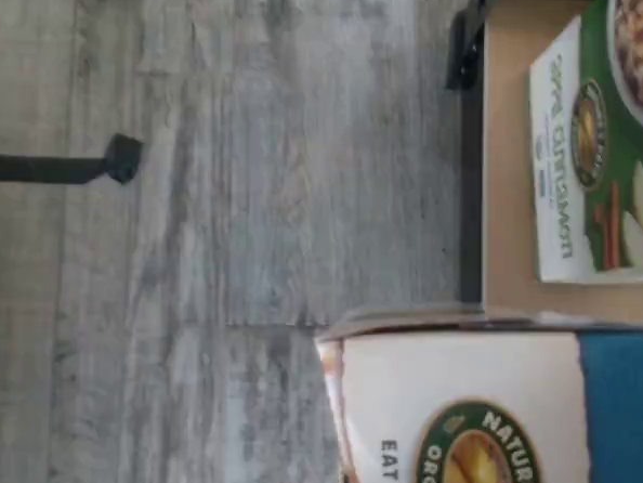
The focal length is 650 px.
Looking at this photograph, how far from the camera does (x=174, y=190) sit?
46.5 cm

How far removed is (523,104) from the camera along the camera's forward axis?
386 mm

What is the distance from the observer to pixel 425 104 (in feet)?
1.546

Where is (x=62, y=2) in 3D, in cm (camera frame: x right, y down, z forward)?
(-18.9, -17.4, 48.6)

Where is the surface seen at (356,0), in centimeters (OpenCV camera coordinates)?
(2.6, -17.6, 48.2)

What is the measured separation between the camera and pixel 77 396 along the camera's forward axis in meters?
0.448

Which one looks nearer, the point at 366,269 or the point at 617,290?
the point at 617,290

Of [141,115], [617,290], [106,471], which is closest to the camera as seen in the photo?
[617,290]

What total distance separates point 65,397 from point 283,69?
273 mm

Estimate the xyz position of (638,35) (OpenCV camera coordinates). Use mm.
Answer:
(122, -80, 252)

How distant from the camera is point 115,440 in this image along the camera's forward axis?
0.444 meters

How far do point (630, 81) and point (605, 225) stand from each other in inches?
2.41

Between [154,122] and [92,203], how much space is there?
2.81 inches

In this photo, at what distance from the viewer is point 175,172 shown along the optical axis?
0.467 meters

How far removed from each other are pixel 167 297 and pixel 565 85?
0.944 ft

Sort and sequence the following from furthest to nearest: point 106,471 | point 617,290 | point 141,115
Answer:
point 141,115 > point 106,471 > point 617,290

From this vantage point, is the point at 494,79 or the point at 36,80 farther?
the point at 36,80

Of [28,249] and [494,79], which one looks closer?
[494,79]

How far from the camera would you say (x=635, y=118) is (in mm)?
255

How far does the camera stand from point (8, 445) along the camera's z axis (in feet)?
1.461

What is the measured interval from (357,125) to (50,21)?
23.6 centimetres

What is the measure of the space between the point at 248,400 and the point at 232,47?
9.89 inches

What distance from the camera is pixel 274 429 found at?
0.442m
